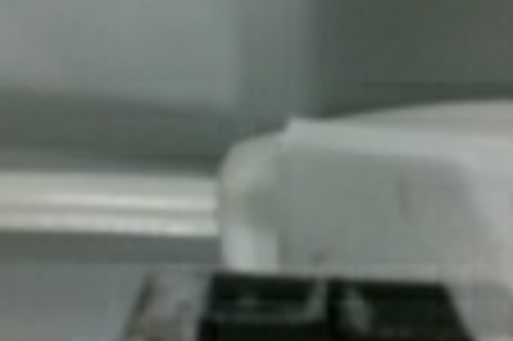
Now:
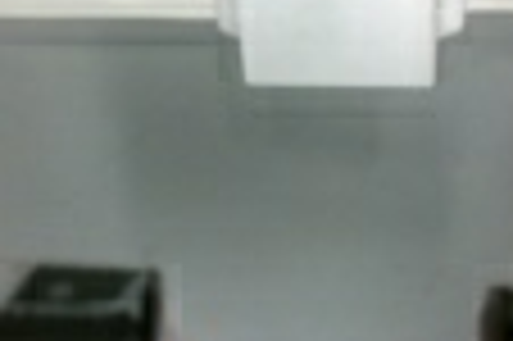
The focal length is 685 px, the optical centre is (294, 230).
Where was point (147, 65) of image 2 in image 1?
[75, 279]
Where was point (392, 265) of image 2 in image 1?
out of view
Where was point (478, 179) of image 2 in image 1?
out of view
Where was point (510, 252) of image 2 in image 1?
out of view
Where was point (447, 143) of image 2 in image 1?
out of view
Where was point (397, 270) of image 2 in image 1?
out of view
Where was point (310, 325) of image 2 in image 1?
out of view
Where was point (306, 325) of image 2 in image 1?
out of view
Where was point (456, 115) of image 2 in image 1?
out of view
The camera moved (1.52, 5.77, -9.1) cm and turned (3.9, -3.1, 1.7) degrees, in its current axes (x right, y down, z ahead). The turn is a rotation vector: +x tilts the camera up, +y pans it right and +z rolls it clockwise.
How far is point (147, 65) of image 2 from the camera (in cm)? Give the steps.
Match in image 1: (75, 279)
Lens distortion: small
Corrected for the turn = (75, 279) rotated by (-3.9, 3.1, -1.7) degrees = (116, 331)
Shift in y = 331 - 65 = 266 px
Pixels from centre = 331 - 230 = 101 px
Depth = (focal length * move down - pixels from centre * move ahead) / shift = (685 * 5.77 - 101 * (-9.1)) / 266 = (3952.45 - (-919.1)) / 266 = 4871.55 / 266 = 18.3 cm
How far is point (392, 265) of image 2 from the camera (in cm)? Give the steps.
Match in image 1: out of view, so can't triangulate
Depth by eye ≈ 20.3 cm
